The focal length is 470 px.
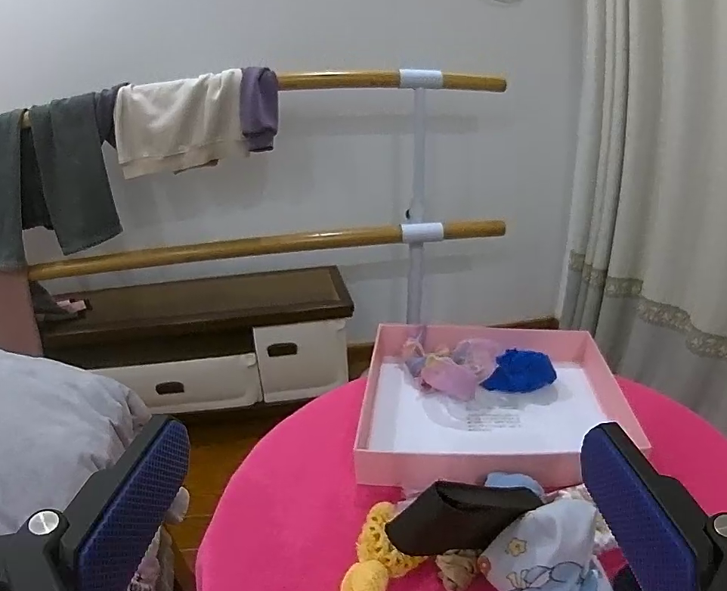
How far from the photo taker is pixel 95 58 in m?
1.39

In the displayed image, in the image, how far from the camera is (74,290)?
1.70m

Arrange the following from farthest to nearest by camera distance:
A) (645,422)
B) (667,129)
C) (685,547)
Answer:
(667,129)
(645,422)
(685,547)

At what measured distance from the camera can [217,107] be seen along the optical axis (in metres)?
1.26

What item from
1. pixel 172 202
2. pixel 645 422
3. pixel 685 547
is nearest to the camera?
pixel 685 547

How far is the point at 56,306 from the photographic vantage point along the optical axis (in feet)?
4.96

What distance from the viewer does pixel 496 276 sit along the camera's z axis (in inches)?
78.79

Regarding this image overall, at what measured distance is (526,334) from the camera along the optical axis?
2.131 ft

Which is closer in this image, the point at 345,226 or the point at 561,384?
the point at 561,384

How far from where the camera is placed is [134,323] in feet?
4.98

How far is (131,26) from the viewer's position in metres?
1.37

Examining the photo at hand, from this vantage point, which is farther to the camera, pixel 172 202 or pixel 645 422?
pixel 172 202

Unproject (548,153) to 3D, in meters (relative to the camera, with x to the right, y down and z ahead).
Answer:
(0.765, -0.582, 1.823)

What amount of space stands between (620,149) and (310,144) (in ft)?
3.65

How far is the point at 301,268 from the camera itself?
1.89 m

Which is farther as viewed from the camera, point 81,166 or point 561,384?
point 81,166

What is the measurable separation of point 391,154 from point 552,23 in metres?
0.90

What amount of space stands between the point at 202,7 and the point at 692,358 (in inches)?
79.75

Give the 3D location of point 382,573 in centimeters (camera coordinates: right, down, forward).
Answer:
(1.3, 20.7, 31.5)

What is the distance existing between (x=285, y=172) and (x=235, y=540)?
1460 millimetres

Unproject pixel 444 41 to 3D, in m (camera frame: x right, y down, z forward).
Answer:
(0.302, -0.944, 1.601)

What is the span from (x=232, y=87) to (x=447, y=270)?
1.12 metres

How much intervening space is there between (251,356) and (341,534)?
1262mm
